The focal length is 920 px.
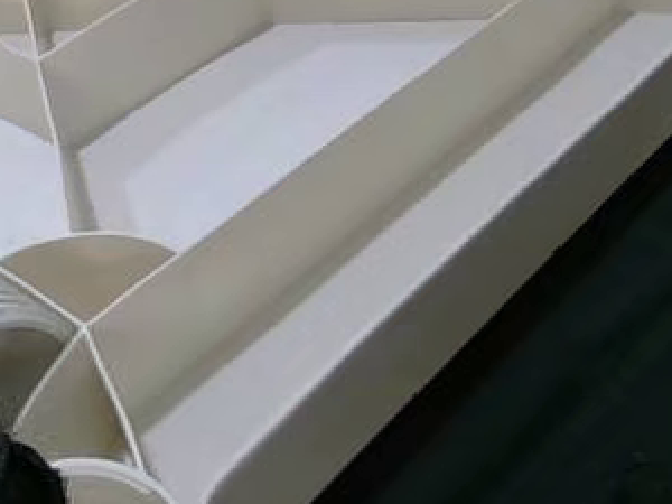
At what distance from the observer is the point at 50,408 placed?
18.7 cm

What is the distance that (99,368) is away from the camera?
195 millimetres

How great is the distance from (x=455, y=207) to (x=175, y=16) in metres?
0.14

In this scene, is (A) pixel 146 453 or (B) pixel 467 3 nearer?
(A) pixel 146 453

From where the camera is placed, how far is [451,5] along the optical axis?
1.177 feet

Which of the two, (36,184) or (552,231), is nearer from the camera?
(552,231)

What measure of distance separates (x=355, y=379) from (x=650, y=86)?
0.13 m

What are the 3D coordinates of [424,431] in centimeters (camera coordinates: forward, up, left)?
(21.1, -4.2, -2.1)

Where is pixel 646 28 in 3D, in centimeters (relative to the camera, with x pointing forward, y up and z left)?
(33.5, 7.7, -10.7)

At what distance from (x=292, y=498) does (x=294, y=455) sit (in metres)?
0.01

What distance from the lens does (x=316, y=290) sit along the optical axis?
234 mm

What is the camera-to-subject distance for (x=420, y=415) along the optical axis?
215 millimetres

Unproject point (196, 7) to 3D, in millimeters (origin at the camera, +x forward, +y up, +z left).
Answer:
(347, 89, 52)

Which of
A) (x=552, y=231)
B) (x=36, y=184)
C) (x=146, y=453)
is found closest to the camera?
(x=146, y=453)

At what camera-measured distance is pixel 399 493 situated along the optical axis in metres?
0.20

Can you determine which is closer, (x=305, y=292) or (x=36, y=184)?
(x=305, y=292)

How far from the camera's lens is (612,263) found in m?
0.25

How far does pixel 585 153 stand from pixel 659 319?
0.152 ft

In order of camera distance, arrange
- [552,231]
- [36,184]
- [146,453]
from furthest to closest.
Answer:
[36,184] → [552,231] → [146,453]

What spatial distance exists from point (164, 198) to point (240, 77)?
0.240 feet

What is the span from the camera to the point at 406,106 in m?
0.26

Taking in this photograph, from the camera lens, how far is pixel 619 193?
0.899ft

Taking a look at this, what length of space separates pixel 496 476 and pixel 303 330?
59mm
